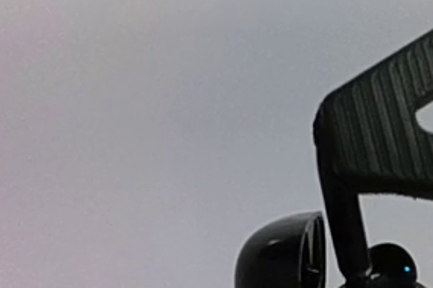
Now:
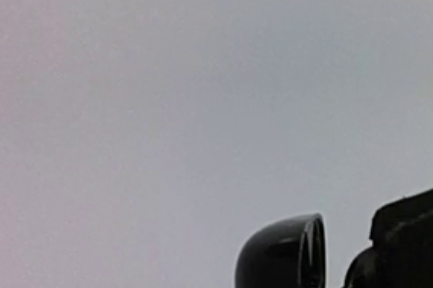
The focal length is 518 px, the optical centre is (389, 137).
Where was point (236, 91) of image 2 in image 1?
[202, 131]
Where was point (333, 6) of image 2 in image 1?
[289, 37]
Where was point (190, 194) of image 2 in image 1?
[170, 237]
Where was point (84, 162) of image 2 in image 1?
[62, 217]
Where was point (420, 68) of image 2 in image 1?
hidden
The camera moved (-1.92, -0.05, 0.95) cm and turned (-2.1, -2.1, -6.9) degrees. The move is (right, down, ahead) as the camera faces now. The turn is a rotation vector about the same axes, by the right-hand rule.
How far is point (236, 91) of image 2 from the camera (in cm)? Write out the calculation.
In image 1: (202, 131)
Lens distortion: too large to triangulate
Depth by eye ≈ 63.6 cm
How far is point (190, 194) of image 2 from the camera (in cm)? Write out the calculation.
In image 1: (170, 237)
Lens distortion: too large to triangulate
Depth by eye ≈ 59.9 cm
